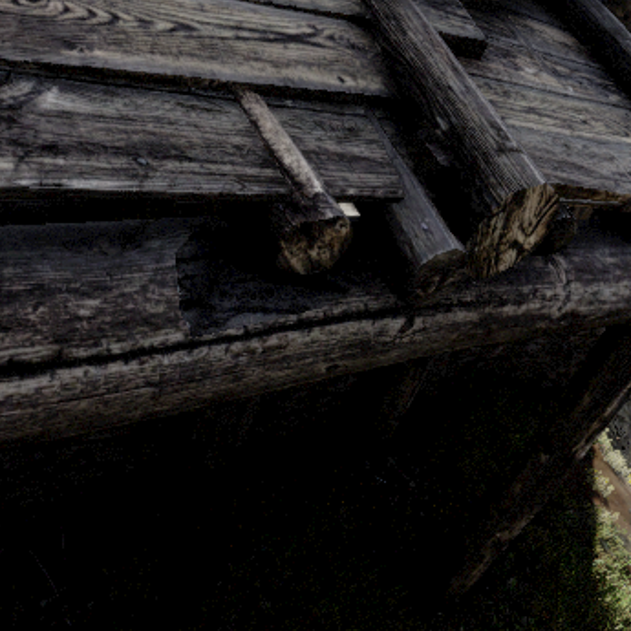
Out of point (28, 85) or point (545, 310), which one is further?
point (545, 310)

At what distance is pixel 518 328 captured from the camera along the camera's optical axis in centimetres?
254

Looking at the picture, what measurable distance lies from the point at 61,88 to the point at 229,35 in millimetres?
627

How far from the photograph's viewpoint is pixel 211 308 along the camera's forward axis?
1.81 metres

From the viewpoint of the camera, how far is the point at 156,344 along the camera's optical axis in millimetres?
1678

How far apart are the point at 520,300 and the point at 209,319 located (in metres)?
1.36

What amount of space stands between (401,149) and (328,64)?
1.33ft

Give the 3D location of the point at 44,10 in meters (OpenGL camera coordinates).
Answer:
(-0.73, 0.85, -1.79)

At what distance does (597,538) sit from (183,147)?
7.47 metres

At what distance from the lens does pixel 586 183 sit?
2478 mm

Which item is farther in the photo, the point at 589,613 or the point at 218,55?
the point at 589,613

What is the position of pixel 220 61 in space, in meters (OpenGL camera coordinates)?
(-0.29, 0.81, -1.96)

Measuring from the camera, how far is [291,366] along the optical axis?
194cm

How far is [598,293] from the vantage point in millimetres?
2731

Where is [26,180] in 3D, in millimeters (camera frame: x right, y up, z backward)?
(-648, 308, -1469)

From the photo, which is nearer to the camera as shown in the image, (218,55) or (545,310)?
(218,55)

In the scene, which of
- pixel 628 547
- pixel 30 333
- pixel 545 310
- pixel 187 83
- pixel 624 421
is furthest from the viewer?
pixel 624 421

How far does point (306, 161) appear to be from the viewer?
6.21 ft

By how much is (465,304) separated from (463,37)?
1298 mm

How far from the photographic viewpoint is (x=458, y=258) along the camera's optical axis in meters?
1.94

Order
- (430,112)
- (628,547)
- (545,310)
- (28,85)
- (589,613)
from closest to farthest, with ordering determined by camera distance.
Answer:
(28,85)
(430,112)
(545,310)
(589,613)
(628,547)

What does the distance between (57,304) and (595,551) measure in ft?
24.8

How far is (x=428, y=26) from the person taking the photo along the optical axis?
7.82 feet
